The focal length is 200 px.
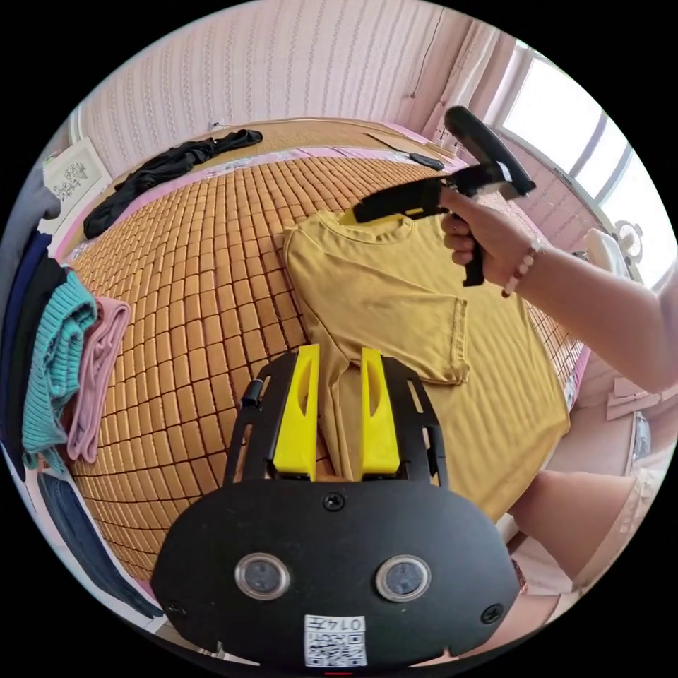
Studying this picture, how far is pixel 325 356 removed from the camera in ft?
0.724

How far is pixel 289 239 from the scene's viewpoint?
28.2 centimetres

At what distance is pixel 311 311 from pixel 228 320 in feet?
0.354

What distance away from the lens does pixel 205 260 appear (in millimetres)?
254

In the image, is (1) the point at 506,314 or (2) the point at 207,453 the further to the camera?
(1) the point at 506,314

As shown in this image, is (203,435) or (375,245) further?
(375,245)

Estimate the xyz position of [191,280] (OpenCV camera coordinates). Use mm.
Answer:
(-224, -97, 235)

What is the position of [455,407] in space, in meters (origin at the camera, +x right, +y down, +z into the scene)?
(0.144, 0.077, 0.222)

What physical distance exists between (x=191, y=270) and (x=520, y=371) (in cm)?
56.0

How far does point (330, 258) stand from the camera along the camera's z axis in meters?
0.284

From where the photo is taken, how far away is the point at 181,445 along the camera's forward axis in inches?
6.31

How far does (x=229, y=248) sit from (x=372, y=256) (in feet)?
0.766

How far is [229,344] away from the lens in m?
0.216

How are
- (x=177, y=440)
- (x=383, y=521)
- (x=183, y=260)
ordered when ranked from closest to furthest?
(x=383, y=521) → (x=177, y=440) → (x=183, y=260)

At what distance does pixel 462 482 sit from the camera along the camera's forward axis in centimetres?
18.9

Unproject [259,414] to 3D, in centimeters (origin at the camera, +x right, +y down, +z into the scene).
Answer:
(-3.5, 2.8, 7.6)

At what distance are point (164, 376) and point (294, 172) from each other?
1.755 feet

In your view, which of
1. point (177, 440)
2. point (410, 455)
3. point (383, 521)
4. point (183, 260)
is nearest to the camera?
point (383, 521)

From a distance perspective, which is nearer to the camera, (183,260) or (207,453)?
(207,453)

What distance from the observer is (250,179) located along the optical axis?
0.363m

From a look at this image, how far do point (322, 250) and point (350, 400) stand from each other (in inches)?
8.85

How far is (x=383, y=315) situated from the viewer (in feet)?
0.843

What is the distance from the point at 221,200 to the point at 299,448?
1.658 ft
